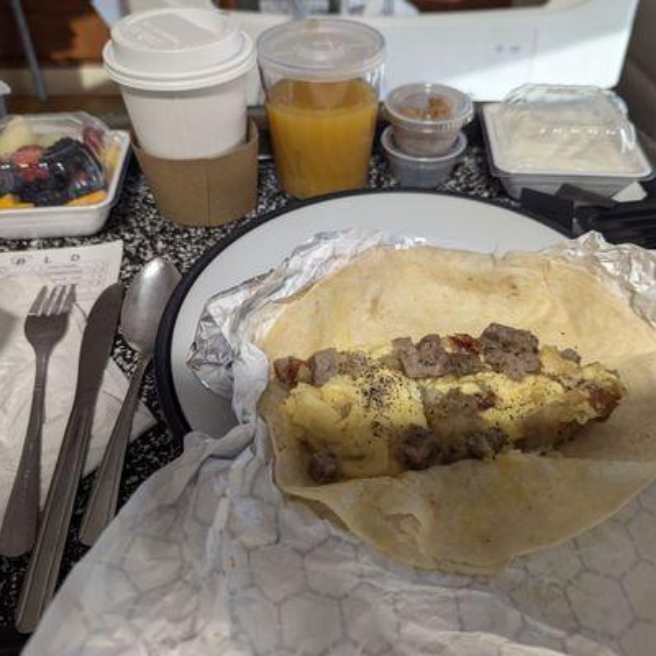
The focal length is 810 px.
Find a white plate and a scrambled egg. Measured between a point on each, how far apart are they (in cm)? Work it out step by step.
White plate: at (282, 243), depth: about 50.4 cm
Scrambled egg: at (400, 409), depth: about 42.9 cm
Gap across the image: about 11.7 cm
Depth gap = 50.4 - 42.9 = 7.5 cm
Straight-line distance = sqrt(gap across the image^2 + depth gap^2) = sqrt(11.7^2 + 7.5^2) = 13.9 cm
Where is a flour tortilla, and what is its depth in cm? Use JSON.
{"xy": [510, 481], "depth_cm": 38.8}
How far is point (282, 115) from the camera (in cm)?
53.3
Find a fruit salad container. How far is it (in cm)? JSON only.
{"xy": [41, 176], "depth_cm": 52.5}
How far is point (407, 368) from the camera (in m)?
0.44
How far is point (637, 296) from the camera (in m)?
0.44
